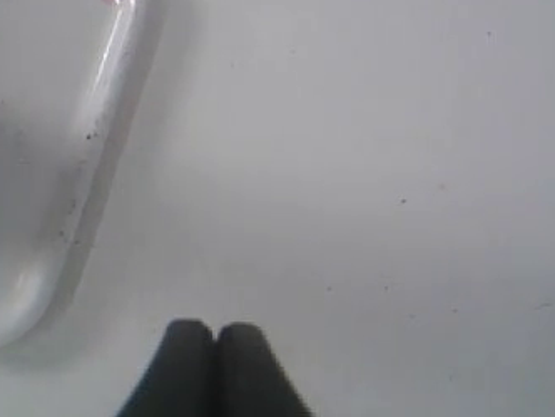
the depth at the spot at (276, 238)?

about 36 centimetres

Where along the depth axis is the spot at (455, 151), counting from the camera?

about 38 centimetres

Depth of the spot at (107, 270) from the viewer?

about 35 centimetres

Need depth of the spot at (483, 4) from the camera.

about 40 centimetres

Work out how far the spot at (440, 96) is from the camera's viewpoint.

about 38 centimetres

